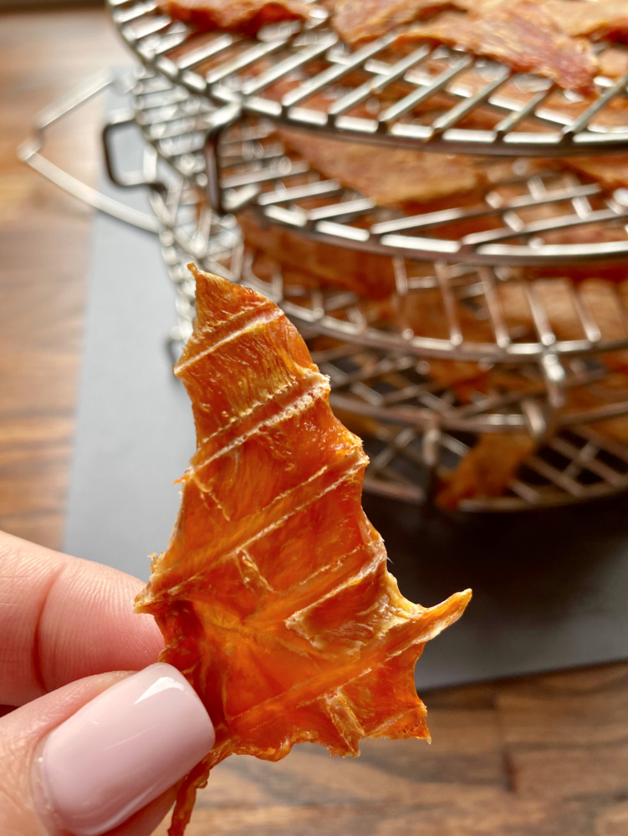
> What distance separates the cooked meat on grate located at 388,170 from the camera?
In this image, the depth of the cooked meat on grate located at 388,170 is roughly 0.306 metres.
